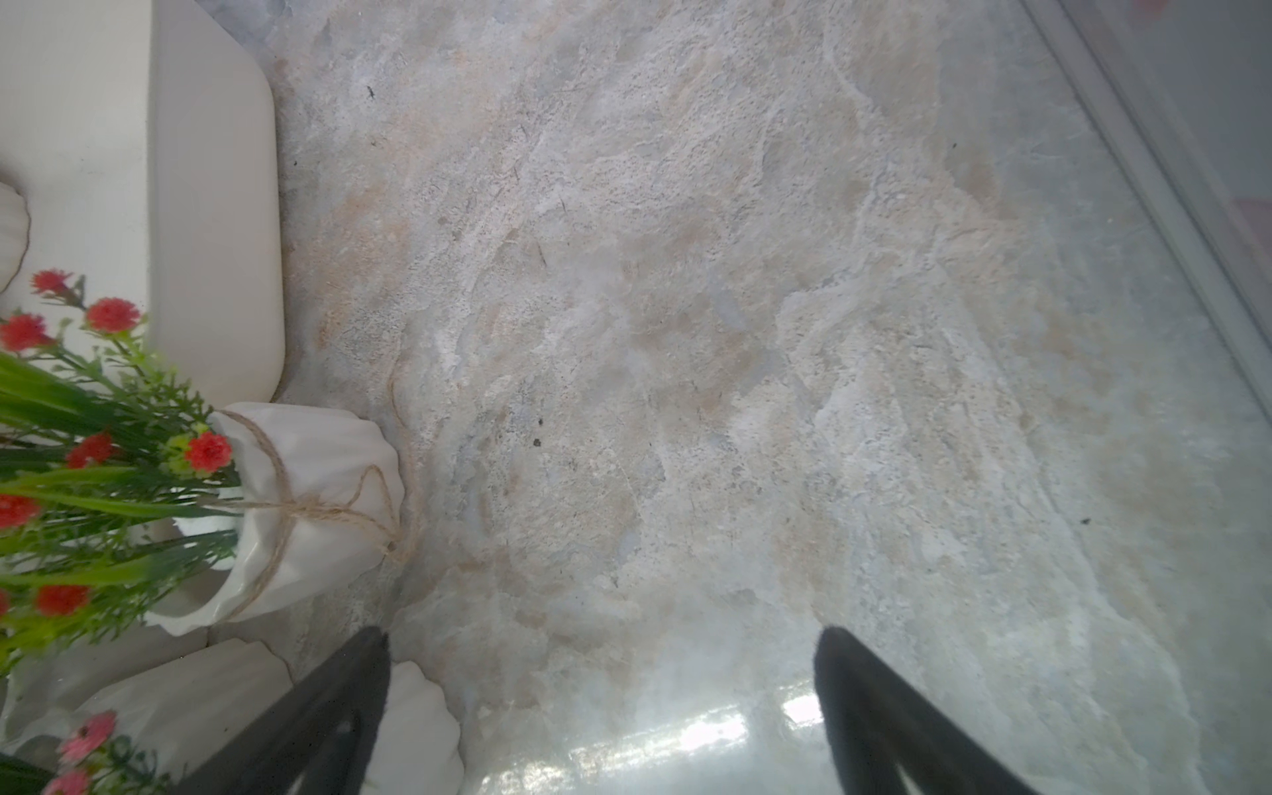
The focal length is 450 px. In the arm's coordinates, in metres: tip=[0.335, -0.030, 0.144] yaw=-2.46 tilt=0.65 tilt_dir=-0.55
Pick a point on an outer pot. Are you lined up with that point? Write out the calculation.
Outer pot: at (308, 487)
Where the gripper would land if lowered straight down: (678, 544)
Offset right in the picture ≈ -0.161 m
Offset up in the picture ≈ 0.027 m
Picture right, in the arm's axes = (cos(yaw), sin(yaw)) = (cos(-2.46), sin(-2.46)) = (-0.777, -0.630)
Picture up, in the arm's axes = (-sin(yaw), cos(yaw)) = (0.630, -0.777)
Move = offset right × picture right + offset up × picture up = -0.161 × (-0.777, -0.630) + 0.027 × (0.630, -0.777) = (0.142, 0.080) m
Target = tip + move = (0.335, -0.030) + (0.142, 0.080) = (0.477, 0.050) m
Length of the move = √(0.142² + 0.080²) = 0.163 m
Lined up (within 0.02 m)? 0.163 ≥ 0.02, so no
